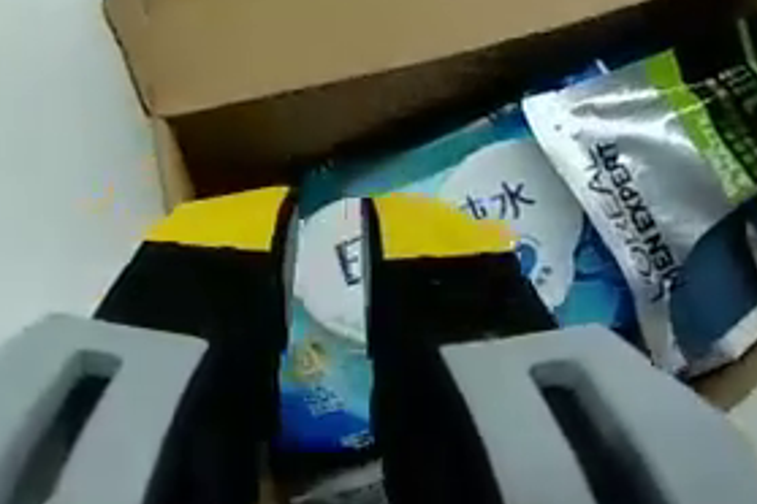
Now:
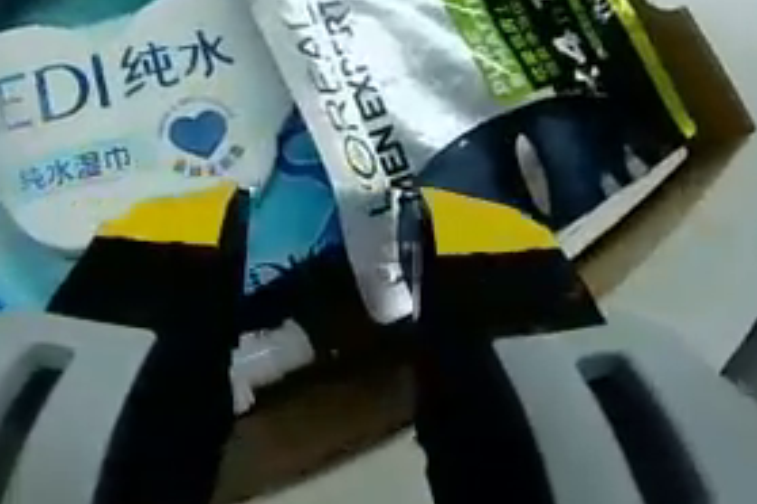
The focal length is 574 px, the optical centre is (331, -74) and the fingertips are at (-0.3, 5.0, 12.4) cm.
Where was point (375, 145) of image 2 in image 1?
[649, 250]
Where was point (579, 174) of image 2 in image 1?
out of view
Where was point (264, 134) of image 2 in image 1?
[565, 254]
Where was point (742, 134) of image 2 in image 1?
out of view
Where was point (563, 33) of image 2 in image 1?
out of view
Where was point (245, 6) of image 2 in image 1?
[544, 159]
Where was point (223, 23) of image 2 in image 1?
[522, 172]
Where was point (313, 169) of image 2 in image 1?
[601, 275]
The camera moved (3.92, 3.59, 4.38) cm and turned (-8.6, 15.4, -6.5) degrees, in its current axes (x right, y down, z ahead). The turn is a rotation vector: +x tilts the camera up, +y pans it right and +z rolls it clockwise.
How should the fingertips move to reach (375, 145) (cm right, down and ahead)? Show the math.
In image 1: (649, 250)
Lens distortion: too large to triangulate
Depth ≈ 13.9 cm
Right of the camera ≈ 1.1 cm
Down from the camera ≈ 5.6 cm
Offset = (right, down, depth) - fingertips = (1.1, 5.6, 13.9) - (-0.3, 5.0, 12.4) = (1.4, 0.6, 1.5) cm
Is that point where the fingertips would close? maybe
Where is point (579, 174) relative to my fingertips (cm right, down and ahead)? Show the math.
In image 1: out of view, so can't triangulate
Depth ≈ 15.5 cm
Right of the camera ≈ 7.7 cm
Down from the camera ≈ 7.7 cm
Offset = (right, down, depth) - fingertips = (7.7, 7.7, 15.5) - (-0.3, 5.0, 12.4) = (8.0, 2.7, 3.1) cm
Is that point where the fingertips would close? no
